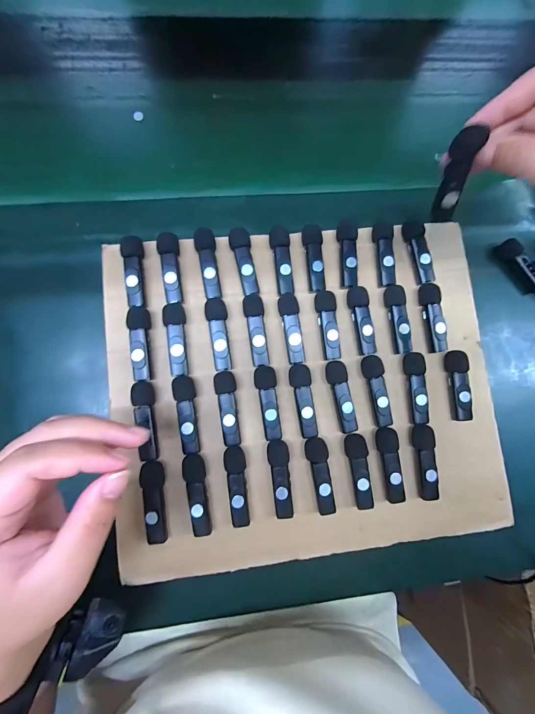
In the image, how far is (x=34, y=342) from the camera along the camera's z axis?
1.032 feet

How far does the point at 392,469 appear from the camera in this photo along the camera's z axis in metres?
0.27

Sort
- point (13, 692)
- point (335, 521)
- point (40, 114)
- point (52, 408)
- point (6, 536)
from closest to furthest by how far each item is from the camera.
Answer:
1. point (6, 536)
2. point (13, 692)
3. point (335, 521)
4. point (52, 408)
5. point (40, 114)

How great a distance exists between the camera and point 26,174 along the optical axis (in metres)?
0.62

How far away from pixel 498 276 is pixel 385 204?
0.493ft

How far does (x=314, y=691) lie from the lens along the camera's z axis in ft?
0.63

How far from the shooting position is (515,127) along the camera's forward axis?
197mm

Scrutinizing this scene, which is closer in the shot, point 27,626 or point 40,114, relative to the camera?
point 27,626

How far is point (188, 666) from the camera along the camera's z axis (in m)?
0.24

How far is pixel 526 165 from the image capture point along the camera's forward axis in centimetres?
18.1

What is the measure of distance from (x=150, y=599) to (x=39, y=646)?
9.7 centimetres

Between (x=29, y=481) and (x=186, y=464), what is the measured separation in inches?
5.30

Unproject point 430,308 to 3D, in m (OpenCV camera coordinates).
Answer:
(0.153, -0.045, 0.293)

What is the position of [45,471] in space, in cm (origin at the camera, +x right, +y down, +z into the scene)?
(-10.1, 5.2, 14.2)

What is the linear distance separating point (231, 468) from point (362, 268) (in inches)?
8.93

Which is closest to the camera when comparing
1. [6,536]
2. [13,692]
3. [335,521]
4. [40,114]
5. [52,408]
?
[6,536]

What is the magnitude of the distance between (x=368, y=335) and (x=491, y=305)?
0.589 feet

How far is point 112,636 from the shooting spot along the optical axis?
0.721 feet

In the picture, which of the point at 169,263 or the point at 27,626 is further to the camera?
the point at 169,263

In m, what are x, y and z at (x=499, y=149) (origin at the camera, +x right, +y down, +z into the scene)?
(0.144, -0.128, 0.193)

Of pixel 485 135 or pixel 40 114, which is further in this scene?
pixel 40 114

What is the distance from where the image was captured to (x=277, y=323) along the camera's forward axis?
0.30 metres

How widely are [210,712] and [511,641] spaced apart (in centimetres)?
46.1
